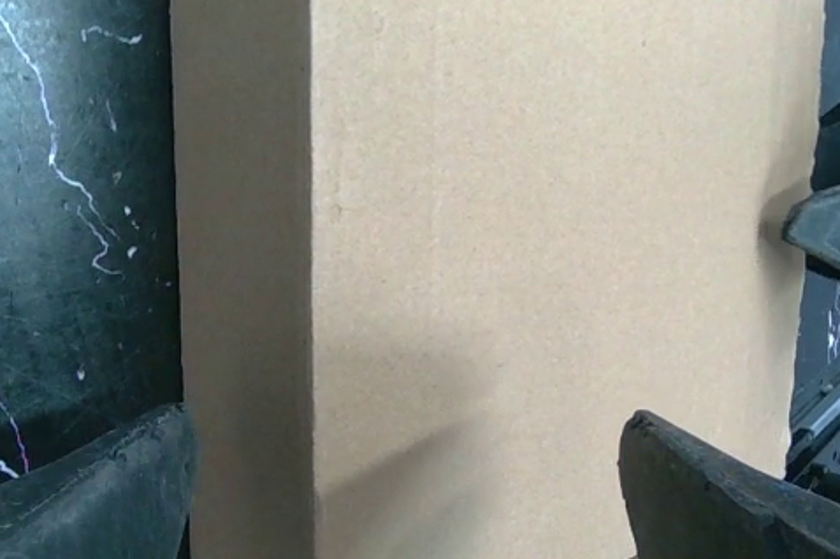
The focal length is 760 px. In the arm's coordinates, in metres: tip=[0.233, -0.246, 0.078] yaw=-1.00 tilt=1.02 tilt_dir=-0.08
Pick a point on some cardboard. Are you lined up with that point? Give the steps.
Cardboard: pixel (499, 85)
Going straight down, the gripper lands at: (393, 421)
Error right in the image ~ 0.027 m
Error up in the image ~ 0.068 m
Image right, in the arm's axes = (cos(yaw), sin(yaw)) = (cos(-1.00), sin(-1.00)) = (0.540, -0.841)
Image up, in the arm's axes = (-sin(yaw), cos(yaw)) = (0.841, 0.540)
Move = error right * image right + error up * image up = 0.027 * (0.540, -0.841) + 0.068 * (0.841, 0.540) = (0.072, 0.014) m
Target = tip + move = (0.233, -0.246) + (0.072, 0.014) = (0.305, -0.232) m
Distance to move = sqrt(0.072**2 + 0.014**2) = 0.073 m
Lined up (within 0.02 m)? 0.073 >= 0.02, so no
